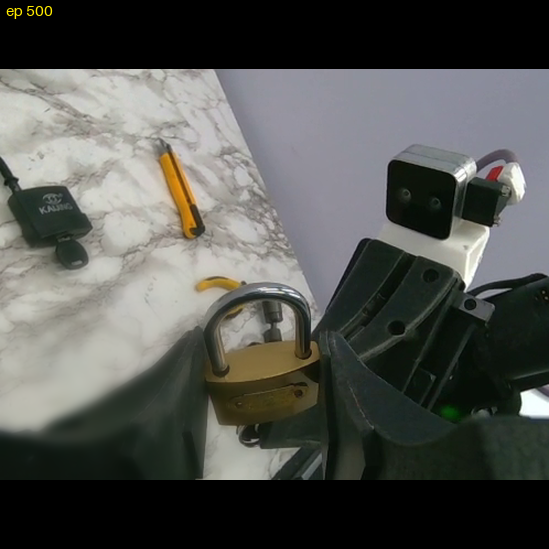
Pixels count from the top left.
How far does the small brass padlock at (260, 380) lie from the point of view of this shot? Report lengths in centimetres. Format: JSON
{"value_cm": 12.7}
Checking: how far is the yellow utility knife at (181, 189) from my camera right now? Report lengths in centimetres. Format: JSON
{"value_cm": 57.5}
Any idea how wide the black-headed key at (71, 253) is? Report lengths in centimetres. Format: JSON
{"value_cm": 3.0}
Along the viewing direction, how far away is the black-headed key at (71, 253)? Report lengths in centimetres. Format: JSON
{"value_cm": 39.0}
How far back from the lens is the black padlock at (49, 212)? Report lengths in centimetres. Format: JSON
{"value_cm": 37.8}
